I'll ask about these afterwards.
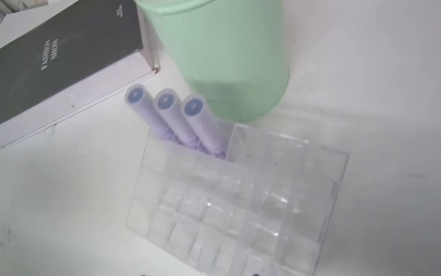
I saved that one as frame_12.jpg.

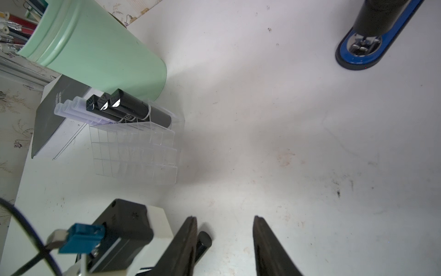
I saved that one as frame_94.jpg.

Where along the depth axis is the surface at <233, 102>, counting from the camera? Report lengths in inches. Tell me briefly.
The camera is 8.7 in from the surface at <233, 102>.
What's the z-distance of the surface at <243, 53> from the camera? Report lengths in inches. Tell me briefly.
Roughly 9.2 in from the viewpoint.
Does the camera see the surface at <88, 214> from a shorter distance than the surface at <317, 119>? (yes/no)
no
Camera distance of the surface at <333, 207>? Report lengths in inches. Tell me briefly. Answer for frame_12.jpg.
Close to 8.3 in.
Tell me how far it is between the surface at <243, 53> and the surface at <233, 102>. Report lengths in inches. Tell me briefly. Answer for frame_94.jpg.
roughly 2.9 in
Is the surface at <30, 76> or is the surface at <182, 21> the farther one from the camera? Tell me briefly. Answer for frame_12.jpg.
The surface at <30, 76> is deeper.
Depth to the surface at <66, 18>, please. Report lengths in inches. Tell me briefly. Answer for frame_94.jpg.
Estimated at 6.7 in.
